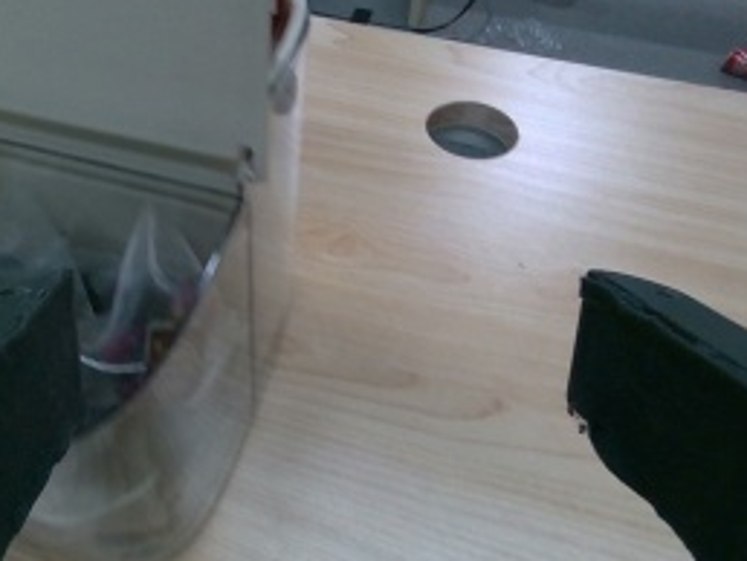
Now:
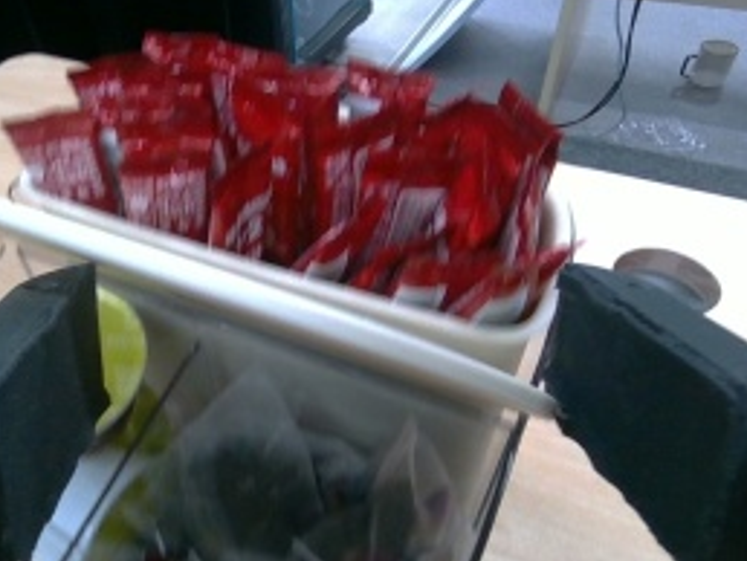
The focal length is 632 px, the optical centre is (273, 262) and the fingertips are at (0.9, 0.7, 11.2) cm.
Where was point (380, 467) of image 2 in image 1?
[125, 255]
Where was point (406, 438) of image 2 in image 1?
[144, 224]
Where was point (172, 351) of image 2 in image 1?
out of view
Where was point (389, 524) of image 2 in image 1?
[132, 304]
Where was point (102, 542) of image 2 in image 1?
out of view
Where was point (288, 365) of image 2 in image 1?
[44, 176]
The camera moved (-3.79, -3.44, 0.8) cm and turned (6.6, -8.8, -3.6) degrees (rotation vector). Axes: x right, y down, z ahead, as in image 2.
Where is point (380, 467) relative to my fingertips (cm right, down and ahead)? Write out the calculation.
Same point in image 1: (125, 255)
Lens distortion: small
Corrected for the turn = (125, 255) rotated by (-6.6, 8.8, 3.6) degrees = (223, 321)
Shift in x = 223 - 380 = -157 px
Pixels from centre = 223 - 273 = -50 px
Depth = (focal length * move right - pixels from centre * move ahead) / shift = (632 * (-3.79) - (-50) * 0.8) / (-157) = (-2395.28 - (-40)) / (-157) = -2355.28 / (-157) = 15.0 cm
Right of the camera = (x - centre x) * depth / focal length = (380 - 273) * 15.0 / 632 = 2.5 cm
Down from the camera = (y - centre y) * depth / focal length = (467 - 262) * 15.0 / 632 = 4.9 cm
From the fingertips = (right, down, depth) - fingertips = (2.5, 4.9, 15.0) - (0.9, 0.7, 11.2) = (1.6, 4.2, 3.8) cm
If I closed now, would that point be between the fingertips? no
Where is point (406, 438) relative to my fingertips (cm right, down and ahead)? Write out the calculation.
Same point in image 1: (144, 224)
Lens distortion: small
Corrected for the turn = (144, 224) rotated by (-6.6, 8.8, 3.6) degrees = (243, 292)
Shift in x = 243 - 406 = -163 px
Pixels from centre = 243 - 273 = -30 px
Depth = (focal length * move right - pixels from centre * move ahead) / shift = (632 * (-3.79) - (-30) * 0.8) / (-163) = (-2395.28 - (-24)) / (-163) = -2371.28 / (-163) = 14.5 cm
Right of the camera = (x - centre x) * depth / focal length = (406 - 273) * 14.5 / 632 = 3.1 cm
Down from the camera = (y - centre y) * depth / focal length = (438 - 262) * 14.5 / 632 = 4.0 cm
From the fingertips = (right, down, depth) - fingertips = (3.1, 4.0, 14.5) - (0.9, 0.7, 11.2) = (2.2, 3.3, 3.3) cm
If I closed now, would that point be between the fingertips? no
